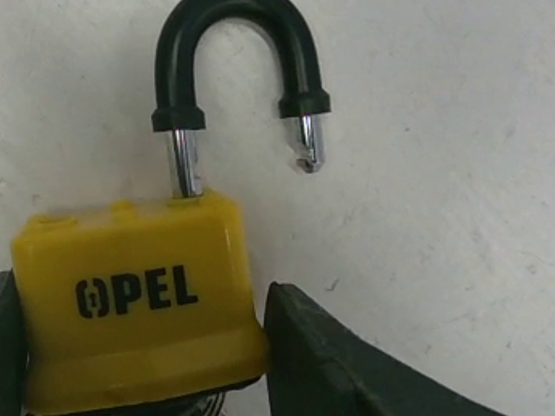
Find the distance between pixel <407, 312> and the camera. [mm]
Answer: 169 mm, roughly.
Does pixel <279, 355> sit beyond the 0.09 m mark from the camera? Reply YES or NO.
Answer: YES
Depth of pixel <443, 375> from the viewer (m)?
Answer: That's 0.174 m.
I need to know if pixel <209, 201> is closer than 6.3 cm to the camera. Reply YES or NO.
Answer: NO
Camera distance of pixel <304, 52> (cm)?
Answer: 14.5 cm.
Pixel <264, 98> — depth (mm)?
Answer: It's about 151 mm away.
